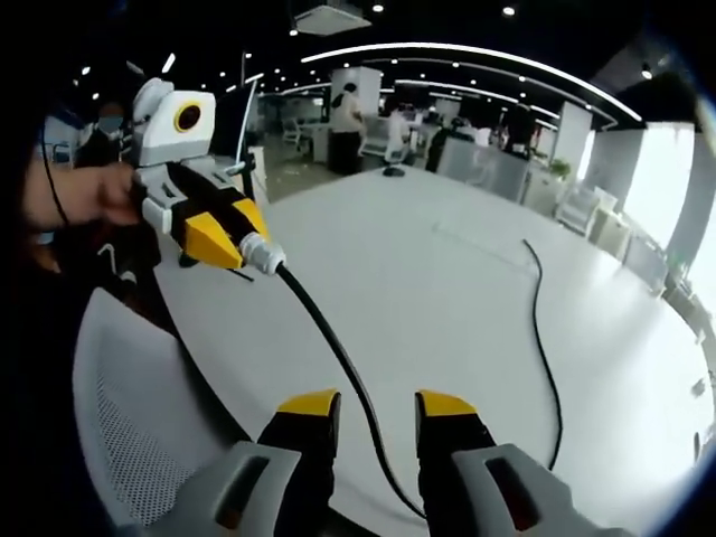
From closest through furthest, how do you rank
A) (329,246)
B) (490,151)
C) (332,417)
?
(332,417) < (329,246) < (490,151)

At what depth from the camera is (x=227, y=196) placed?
15.5 cm

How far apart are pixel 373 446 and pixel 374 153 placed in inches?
123.45

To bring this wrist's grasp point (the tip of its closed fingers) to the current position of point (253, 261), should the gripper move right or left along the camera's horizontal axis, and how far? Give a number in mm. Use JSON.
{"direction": "left", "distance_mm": 78}

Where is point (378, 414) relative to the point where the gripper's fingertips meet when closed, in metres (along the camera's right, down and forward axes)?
(0.007, 0.093, 0.113)

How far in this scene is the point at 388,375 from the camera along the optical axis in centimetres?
28.0

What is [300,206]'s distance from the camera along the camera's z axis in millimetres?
651

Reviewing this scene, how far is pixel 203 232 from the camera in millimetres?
123

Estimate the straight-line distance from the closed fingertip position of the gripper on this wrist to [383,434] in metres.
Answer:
0.14

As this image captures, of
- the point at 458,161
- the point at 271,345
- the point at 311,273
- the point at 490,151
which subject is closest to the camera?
the point at 271,345

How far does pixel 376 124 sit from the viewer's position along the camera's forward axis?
2579 mm

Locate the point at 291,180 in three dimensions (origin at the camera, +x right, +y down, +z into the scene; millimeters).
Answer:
(-1131, -1425, 3125)

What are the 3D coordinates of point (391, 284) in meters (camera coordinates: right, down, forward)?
(0.039, 0.011, 0.414)

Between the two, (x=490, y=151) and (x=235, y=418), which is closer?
(x=235, y=418)

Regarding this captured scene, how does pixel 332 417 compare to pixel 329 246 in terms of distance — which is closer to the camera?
pixel 332 417

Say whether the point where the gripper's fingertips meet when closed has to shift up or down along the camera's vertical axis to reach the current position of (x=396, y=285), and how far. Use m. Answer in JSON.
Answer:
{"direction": "up", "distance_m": 0.048}

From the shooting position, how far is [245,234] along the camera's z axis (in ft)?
0.48

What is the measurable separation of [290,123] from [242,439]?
5.54 m

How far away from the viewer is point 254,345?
11.58 inches

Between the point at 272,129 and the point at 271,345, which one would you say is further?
the point at 272,129

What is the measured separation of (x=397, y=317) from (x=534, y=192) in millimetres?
3306

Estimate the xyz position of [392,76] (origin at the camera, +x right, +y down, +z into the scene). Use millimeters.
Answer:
(546, -4758, 4065)

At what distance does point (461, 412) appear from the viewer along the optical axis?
0.248ft

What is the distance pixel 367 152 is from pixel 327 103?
10.425 ft

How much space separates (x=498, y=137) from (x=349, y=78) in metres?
3.76

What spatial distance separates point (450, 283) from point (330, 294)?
22.1cm

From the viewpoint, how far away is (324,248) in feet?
1.59
